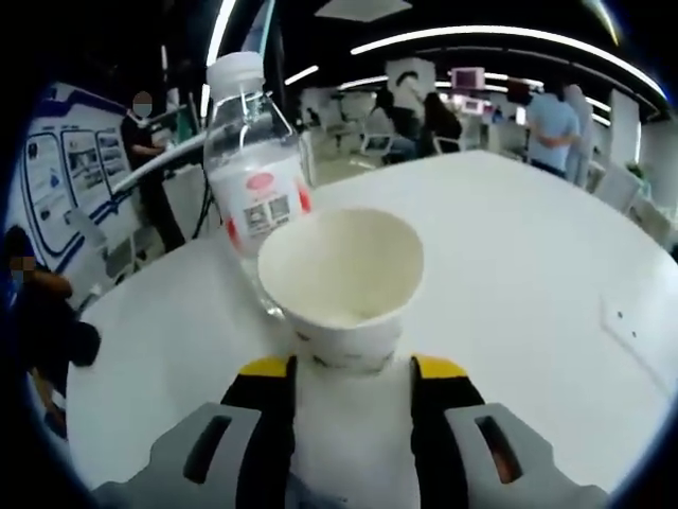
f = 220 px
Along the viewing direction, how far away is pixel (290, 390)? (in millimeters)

79

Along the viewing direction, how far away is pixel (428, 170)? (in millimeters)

436

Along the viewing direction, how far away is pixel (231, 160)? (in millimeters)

94

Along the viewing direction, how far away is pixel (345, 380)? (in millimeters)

121

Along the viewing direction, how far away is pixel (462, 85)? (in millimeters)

2084

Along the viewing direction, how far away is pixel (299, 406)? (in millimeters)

109

